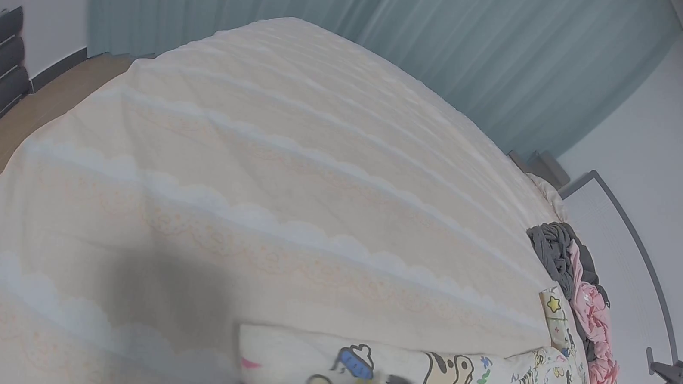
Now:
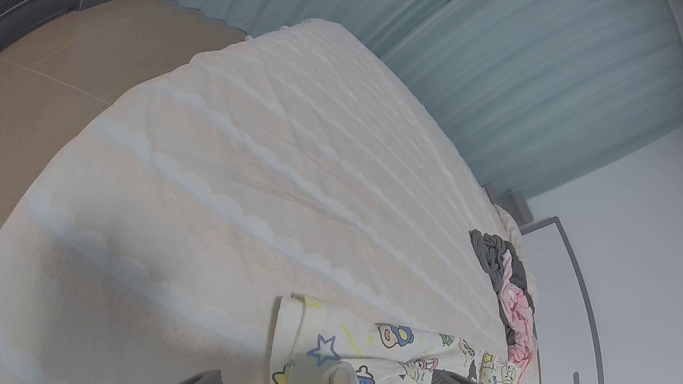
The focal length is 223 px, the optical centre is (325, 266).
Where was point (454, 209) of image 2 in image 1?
[505, 209]
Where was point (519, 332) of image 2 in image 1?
[599, 343]
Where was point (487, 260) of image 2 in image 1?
[553, 261]
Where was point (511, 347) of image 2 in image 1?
[592, 365]
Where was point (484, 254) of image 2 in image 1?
[549, 254]
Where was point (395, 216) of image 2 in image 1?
[437, 302]
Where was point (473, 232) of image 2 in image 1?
[532, 232]
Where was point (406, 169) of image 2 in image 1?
[432, 177]
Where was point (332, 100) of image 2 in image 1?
[271, 98]
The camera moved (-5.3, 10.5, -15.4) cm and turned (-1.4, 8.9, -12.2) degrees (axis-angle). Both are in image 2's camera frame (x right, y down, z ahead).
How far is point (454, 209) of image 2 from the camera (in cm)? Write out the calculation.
In image 1: (505, 209)
Lens distortion: too large to triangulate
Depth ≈ 53.1 cm
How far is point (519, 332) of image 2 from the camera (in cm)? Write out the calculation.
In image 1: (599, 343)
Lens distortion: too large to triangulate
Depth ≈ 56.3 cm
